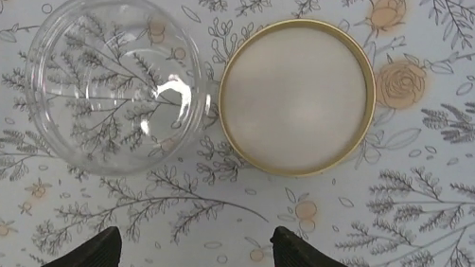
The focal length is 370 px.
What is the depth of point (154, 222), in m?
0.24
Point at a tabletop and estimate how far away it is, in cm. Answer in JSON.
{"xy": [425, 222], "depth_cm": 22.0}
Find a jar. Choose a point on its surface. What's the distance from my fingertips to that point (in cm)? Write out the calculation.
Where the fingertips would meet: pixel (195, 235), depth ≈ 14.9 cm
Jar: pixel (118, 80), depth ≈ 22.7 cm
Ahead = object depth - fingertip depth = 22.7 - 14.9 = 7.8 cm
Right of the fingertips ≈ -4.8 cm
Down from the fingertips ≈ -8.5 cm
Total distance = √(ahead² + right² + down²) = √(7.8² + (-4.8)² + (-8.5)²) = 12.5 cm
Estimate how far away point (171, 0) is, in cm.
21.3
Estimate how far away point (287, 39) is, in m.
0.21
